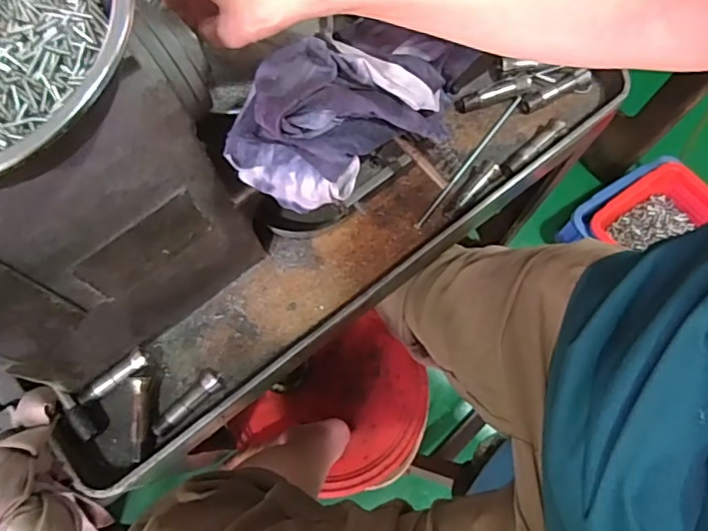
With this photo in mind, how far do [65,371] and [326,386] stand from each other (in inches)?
17.08

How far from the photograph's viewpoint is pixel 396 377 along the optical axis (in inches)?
33.43

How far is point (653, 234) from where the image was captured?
116.1cm

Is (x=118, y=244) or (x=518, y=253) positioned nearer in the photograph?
(x=118, y=244)

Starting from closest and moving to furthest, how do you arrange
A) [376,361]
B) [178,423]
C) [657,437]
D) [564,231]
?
[657,437] < [178,423] < [376,361] < [564,231]

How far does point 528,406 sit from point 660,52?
26.0 cm

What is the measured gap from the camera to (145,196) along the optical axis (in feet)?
1.26

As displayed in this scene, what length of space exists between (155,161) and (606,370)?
315mm

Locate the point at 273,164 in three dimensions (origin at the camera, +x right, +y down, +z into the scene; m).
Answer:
(-0.055, -0.069, 0.378)

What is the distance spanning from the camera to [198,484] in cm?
46.6

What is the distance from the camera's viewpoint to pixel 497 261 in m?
0.55

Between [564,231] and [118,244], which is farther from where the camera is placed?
[564,231]

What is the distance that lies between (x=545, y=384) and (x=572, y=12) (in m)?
0.27

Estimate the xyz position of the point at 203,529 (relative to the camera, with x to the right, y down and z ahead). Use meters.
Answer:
(-0.115, 0.201, 0.425)

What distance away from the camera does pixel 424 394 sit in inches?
32.82

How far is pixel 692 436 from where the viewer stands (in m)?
0.28

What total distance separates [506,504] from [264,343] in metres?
0.27

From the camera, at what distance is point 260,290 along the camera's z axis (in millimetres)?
570

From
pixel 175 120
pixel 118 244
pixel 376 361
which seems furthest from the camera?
pixel 376 361

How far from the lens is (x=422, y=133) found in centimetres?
38.1

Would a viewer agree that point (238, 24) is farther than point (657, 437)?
Yes

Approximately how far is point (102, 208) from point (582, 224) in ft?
3.36

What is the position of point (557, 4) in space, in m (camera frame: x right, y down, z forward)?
(0.112, -0.144, 0.308)
